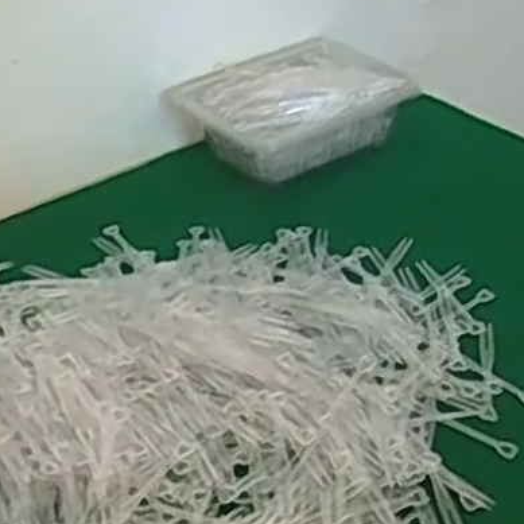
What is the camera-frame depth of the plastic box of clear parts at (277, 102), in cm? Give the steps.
Opposite edges: (210, 147), (406, 72)
Actual span across the line of sight ≈ 17.9 cm
Apparent span = sqrt((406 - 210)^2 + (147 - 72)^2) = 210 px
Focal length ≈ 980 px
Depth = focal length * actual span / apparent span = 980 * 17.9 / 210 = 83.5 cm
